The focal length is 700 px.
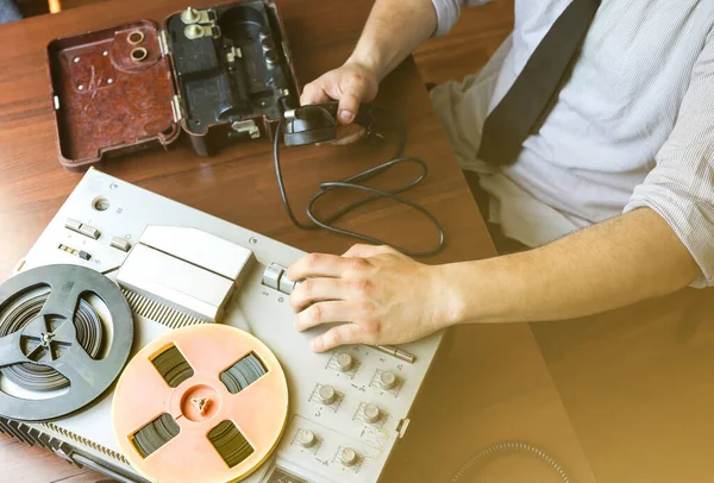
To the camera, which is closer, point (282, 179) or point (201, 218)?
point (201, 218)

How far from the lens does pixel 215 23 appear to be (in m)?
1.08

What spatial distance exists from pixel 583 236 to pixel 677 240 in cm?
11

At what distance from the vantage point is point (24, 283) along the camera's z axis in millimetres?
823

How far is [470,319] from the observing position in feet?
2.77

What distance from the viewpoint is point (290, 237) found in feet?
3.26

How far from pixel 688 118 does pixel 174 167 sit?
2.30 feet

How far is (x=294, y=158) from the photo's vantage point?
41.7 inches

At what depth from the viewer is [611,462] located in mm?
1375

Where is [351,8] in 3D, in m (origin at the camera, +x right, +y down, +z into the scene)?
(-0.01, -0.40, 1.21)

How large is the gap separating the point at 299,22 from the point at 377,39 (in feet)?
0.56

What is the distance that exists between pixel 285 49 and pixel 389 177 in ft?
0.86

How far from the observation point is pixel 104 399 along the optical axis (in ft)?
2.52

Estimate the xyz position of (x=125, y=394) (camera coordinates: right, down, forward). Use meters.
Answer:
(-0.25, 0.17, 0.76)

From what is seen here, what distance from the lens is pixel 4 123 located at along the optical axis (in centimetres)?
108

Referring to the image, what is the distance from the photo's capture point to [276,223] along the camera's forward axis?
1.01 metres

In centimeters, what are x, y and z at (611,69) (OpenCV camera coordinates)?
(35, -24, 97)

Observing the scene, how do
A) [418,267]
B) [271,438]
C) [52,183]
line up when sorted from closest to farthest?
[271,438]
[418,267]
[52,183]

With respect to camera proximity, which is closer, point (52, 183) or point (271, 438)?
point (271, 438)

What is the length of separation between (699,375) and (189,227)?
3.86 ft

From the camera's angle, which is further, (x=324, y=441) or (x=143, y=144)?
(x=143, y=144)

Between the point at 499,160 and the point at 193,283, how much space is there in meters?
0.59

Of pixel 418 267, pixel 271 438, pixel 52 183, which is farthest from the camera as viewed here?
pixel 52 183
